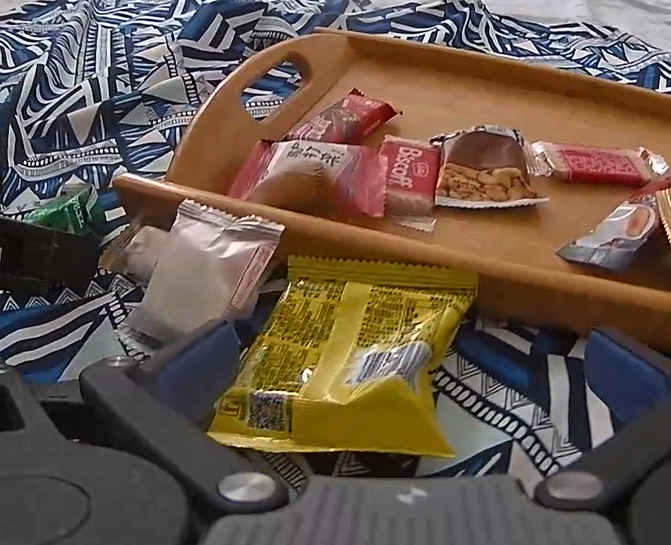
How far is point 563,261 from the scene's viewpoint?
23.0 cm

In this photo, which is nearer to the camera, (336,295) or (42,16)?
(336,295)

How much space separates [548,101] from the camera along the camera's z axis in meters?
0.364

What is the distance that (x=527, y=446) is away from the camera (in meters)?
0.165

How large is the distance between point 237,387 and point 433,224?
0.116 metres

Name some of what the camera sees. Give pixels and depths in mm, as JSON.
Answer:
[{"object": "green packet", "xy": [67, 212], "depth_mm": 220}, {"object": "Biscoff packet", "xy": [412, 182], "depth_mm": 261}, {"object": "yellow packet", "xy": [345, 358], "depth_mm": 181}, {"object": "pale pink packet", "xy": [210, 268], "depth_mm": 197}, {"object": "nut bar", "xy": [484, 171], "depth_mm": 267}, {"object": "tray", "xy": [645, 306], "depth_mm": 185}]

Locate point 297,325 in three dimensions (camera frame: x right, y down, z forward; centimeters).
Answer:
(-1.3, 1.9, 19.5)

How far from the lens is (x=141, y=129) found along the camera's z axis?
1.069 ft

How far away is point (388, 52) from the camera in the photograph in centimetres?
40.1

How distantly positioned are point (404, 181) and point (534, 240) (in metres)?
0.067

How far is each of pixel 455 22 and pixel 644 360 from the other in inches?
17.63

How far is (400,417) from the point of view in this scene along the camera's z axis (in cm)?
15.6

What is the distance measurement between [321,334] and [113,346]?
0.078 metres

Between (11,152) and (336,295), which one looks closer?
(336,295)

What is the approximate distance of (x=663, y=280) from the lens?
20.6 cm

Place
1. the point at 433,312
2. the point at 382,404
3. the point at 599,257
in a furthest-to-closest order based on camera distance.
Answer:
the point at 599,257 → the point at 433,312 → the point at 382,404

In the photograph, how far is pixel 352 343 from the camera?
0.613 feet

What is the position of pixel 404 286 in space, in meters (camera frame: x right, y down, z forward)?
(0.025, 0.005, 0.208)
